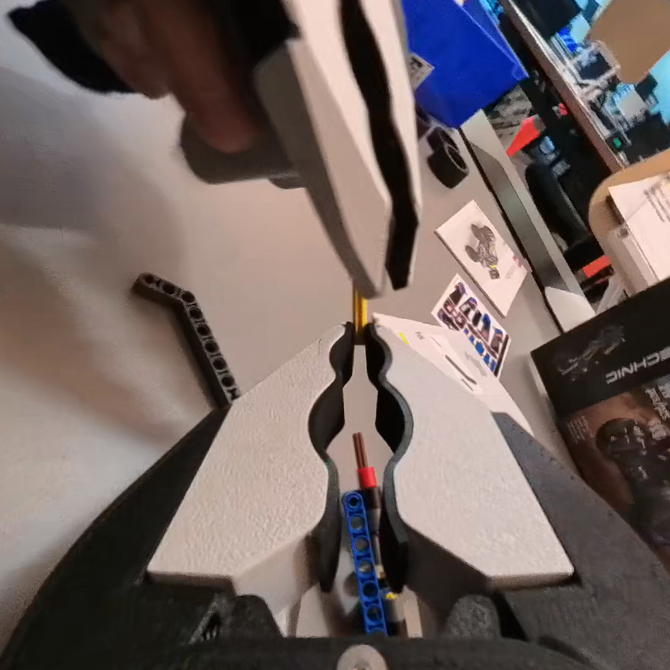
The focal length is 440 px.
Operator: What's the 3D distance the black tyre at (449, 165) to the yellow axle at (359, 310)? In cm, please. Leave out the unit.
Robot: 38.4
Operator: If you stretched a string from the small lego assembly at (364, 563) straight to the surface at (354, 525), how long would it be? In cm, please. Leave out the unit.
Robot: 1.4
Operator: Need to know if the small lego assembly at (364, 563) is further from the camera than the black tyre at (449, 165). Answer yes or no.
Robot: no
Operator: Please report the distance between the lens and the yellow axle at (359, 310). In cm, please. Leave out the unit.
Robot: 14.2
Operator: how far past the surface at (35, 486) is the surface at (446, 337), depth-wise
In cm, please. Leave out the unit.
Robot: 18.7
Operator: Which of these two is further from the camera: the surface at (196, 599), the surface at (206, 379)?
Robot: surface at (206, 379)
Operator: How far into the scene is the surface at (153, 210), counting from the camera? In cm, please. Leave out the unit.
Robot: 21.5
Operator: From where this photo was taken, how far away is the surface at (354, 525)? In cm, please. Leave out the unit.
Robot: 16.7
